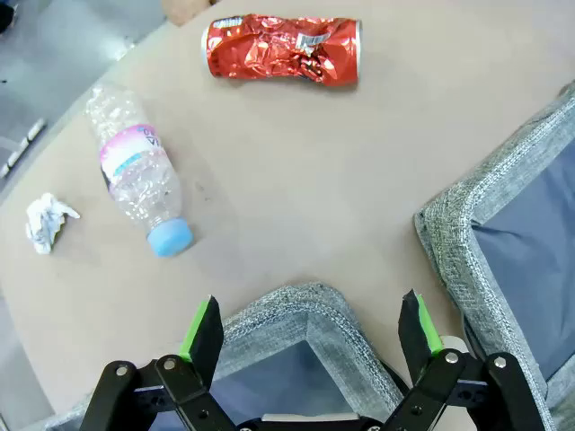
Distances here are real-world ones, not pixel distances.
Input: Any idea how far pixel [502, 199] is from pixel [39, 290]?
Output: 463 millimetres
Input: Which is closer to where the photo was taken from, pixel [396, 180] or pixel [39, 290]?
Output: Pixel [396, 180]
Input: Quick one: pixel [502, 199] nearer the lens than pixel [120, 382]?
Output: No
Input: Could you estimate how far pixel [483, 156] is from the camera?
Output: 227 millimetres
